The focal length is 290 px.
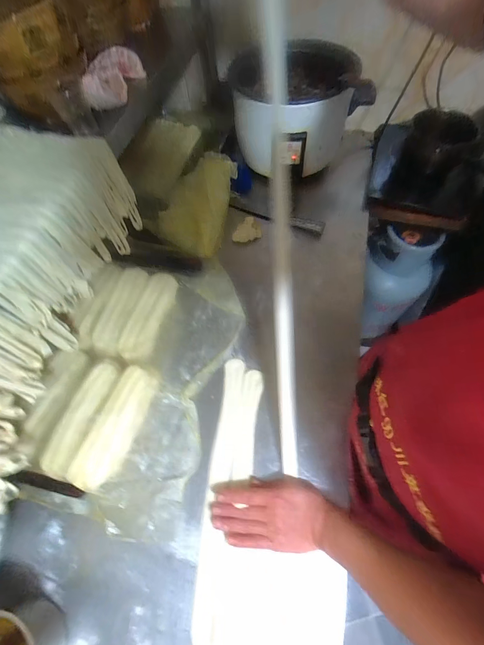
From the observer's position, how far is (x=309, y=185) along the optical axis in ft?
2.86

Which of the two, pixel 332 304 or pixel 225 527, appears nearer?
pixel 225 527

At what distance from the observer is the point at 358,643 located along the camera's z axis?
100.0cm

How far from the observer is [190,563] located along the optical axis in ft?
1.52

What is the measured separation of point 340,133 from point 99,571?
1.10 meters

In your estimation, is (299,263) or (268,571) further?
(299,263)

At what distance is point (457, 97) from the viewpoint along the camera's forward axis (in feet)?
2.68

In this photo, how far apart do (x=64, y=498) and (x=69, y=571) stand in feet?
0.35

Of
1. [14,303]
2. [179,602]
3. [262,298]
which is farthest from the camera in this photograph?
[262,298]

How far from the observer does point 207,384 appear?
1.936ft

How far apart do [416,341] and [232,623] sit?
18.86 inches

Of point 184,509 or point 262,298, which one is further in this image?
point 262,298

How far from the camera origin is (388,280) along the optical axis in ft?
3.59

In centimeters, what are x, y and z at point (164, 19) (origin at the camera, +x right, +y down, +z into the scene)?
(-20.0, -78.3, 74.8)

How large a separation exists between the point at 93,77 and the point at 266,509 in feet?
2.48

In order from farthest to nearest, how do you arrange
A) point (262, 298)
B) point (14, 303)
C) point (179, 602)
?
1. point (262, 298)
2. point (179, 602)
3. point (14, 303)

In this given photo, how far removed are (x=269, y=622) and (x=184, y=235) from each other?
0.77 meters

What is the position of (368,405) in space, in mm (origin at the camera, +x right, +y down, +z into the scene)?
(169, 111, 389)

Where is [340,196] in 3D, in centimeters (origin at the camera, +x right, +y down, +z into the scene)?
(33.2, -42.2, 97.3)

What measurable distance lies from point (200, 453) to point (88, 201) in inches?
18.98

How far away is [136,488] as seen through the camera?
0.50 meters

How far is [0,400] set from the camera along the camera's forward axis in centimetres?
38.8

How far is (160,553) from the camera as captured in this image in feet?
1.54
